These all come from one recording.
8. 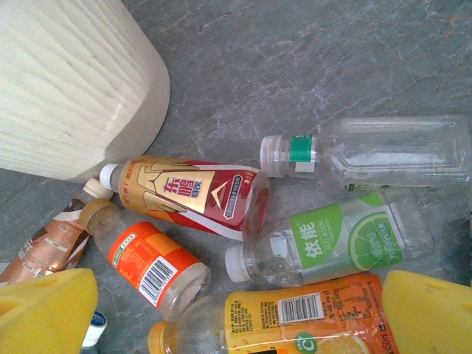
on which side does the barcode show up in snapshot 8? left
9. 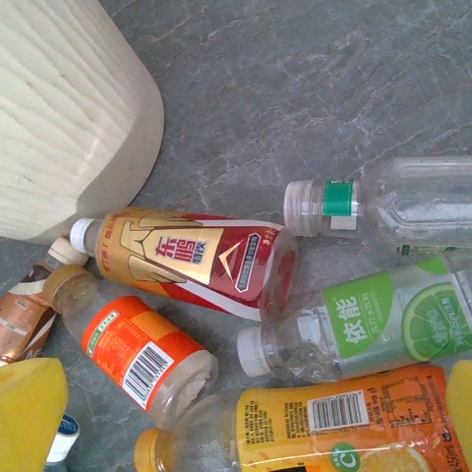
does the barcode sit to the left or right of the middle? left
